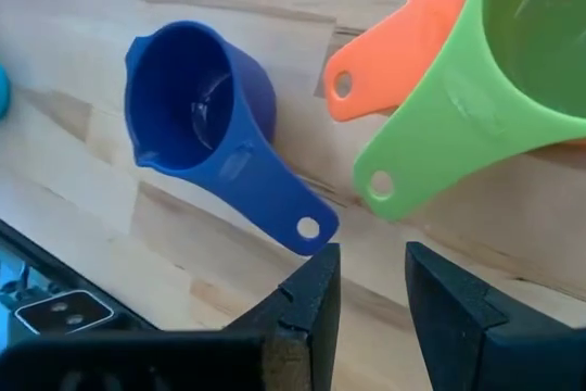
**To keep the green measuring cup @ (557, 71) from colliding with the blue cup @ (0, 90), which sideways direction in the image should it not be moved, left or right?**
left

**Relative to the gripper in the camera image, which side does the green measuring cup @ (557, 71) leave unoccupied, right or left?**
left

